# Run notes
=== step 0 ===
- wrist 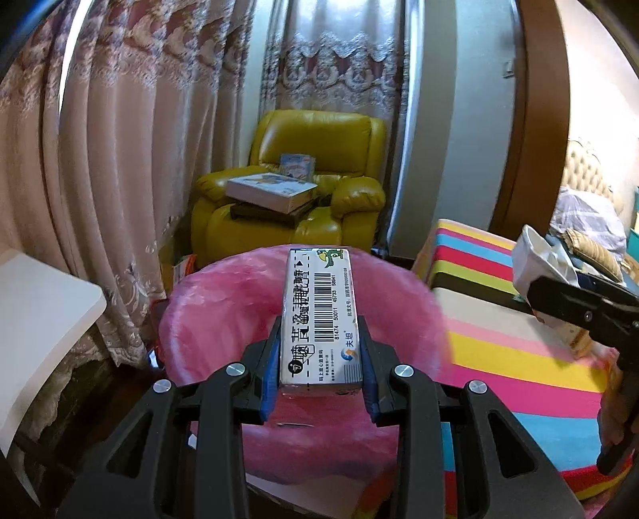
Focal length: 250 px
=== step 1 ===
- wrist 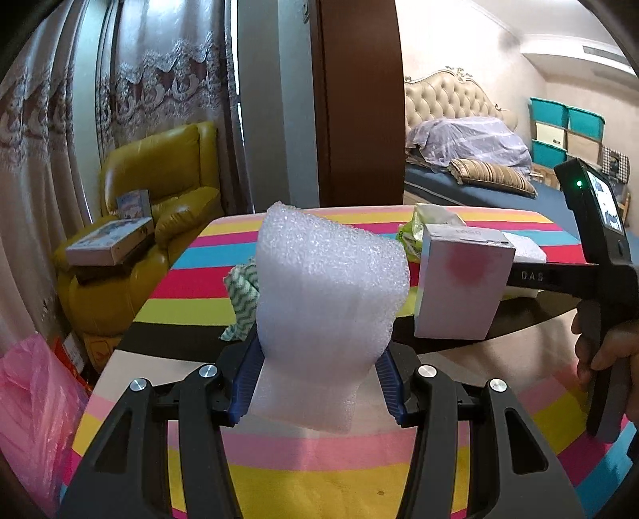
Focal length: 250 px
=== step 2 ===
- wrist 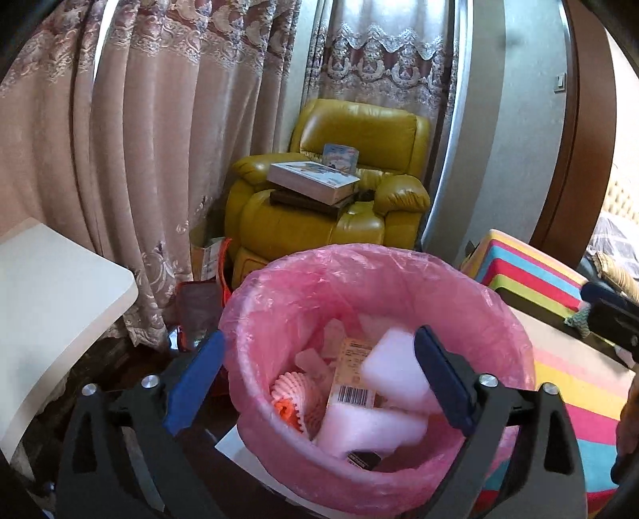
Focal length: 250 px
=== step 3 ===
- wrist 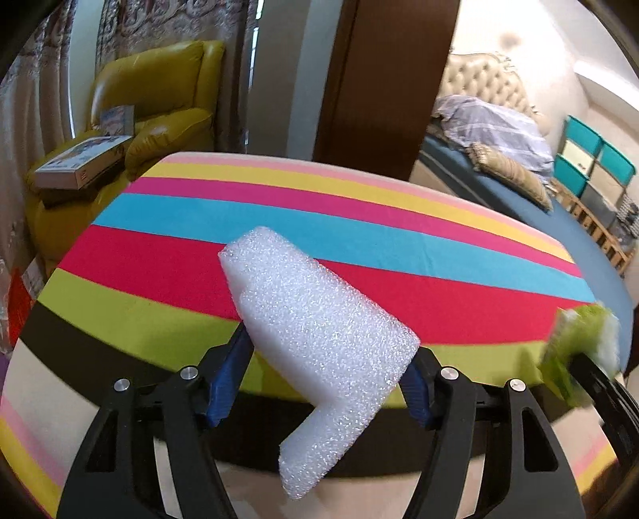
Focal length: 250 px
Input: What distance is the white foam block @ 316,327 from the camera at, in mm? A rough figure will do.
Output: Its depth is about 79 millimeters.
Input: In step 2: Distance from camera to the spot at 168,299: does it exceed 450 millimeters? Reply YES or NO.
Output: YES.
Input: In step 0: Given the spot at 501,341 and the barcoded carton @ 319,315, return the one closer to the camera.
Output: I'd say the barcoded carton @ 319,315.
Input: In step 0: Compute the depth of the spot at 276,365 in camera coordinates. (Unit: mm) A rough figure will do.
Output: The camera is 90 millimeters from the spot at 276,365.
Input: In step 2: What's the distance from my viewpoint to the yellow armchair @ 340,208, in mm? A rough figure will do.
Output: 932 millimeters.
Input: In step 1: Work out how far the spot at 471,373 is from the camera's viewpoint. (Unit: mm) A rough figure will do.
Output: Maybe 153 millimeters.
